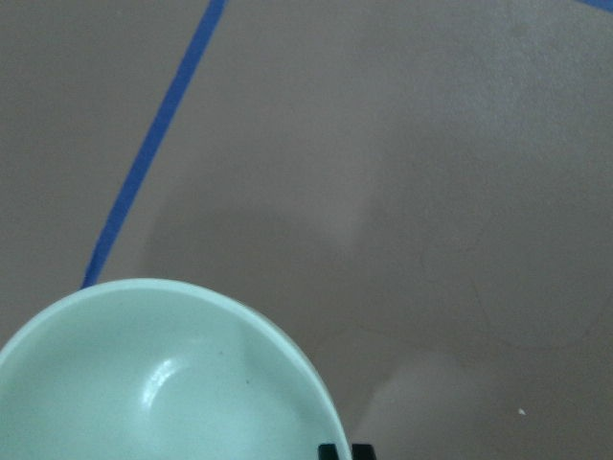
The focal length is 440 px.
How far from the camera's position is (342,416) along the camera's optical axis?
21.5 centimetres

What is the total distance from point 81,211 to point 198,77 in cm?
10.0

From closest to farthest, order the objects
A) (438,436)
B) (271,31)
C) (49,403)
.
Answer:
(49,403), (438,436), (271,31)

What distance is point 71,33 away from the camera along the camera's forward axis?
25.7 cm

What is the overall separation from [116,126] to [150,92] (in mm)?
27

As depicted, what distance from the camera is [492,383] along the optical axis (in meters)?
0.204

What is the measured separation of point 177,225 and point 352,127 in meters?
0.106

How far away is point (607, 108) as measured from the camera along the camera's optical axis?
0.666 feet

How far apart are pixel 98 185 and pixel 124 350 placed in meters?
0.102

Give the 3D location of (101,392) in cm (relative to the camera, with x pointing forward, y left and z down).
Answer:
(19.4, 9.0, 7.2)

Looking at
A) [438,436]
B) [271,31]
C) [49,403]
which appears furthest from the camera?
[271,31]

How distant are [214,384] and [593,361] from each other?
0.564 ft

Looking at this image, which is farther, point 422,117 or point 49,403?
point 422,117

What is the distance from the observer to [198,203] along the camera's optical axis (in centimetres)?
23.6

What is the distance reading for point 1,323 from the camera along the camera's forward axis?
0.252 m

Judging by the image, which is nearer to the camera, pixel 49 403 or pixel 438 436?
pixel 49 403

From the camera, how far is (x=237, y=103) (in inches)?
9.29

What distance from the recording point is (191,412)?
204mm

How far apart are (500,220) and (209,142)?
15.3cm

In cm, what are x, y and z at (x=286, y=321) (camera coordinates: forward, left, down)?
(22.3, 1.0, 4.7)

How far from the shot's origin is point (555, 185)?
0.205 meters

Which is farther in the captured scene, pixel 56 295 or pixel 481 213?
pixel 56 295

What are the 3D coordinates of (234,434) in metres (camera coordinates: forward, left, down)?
(0.203, 0.033, 0.095)
